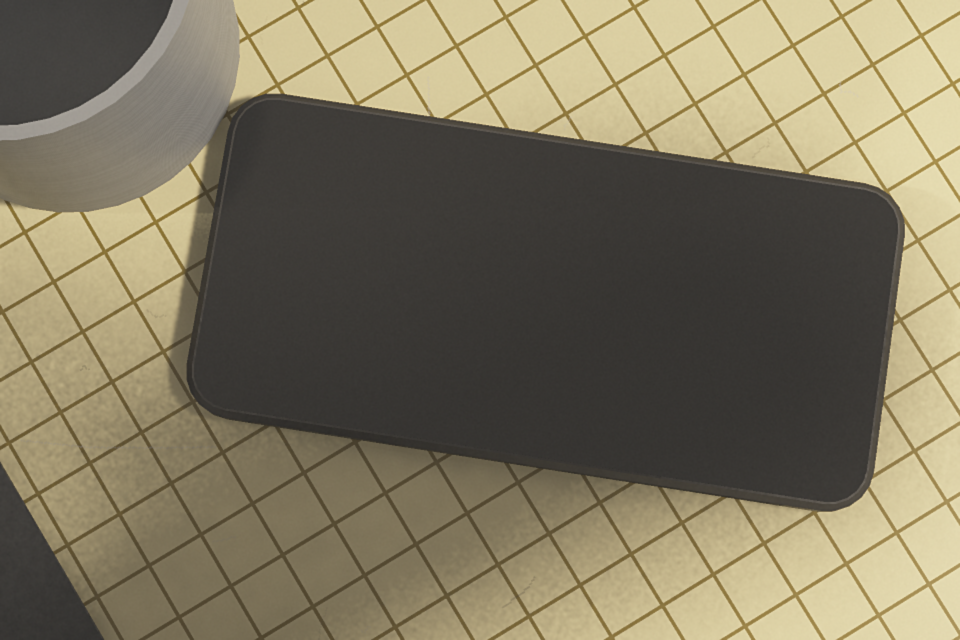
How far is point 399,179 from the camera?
1.566ft

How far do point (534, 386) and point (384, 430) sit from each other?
0.036 meters

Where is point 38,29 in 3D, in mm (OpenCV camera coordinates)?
(-104, -68, 486)

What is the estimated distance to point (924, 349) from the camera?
481mm

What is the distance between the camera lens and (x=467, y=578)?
47.3 cm

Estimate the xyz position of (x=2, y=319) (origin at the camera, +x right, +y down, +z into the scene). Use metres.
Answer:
(-0.111, 0.000, 0.481)

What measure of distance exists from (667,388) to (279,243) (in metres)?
0.095

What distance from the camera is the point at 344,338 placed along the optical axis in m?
0.472

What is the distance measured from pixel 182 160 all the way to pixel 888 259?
164mm

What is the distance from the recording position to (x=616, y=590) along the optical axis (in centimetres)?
47.3

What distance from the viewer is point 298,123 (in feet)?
1.572

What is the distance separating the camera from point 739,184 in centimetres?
47.7

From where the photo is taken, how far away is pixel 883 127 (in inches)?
19.21

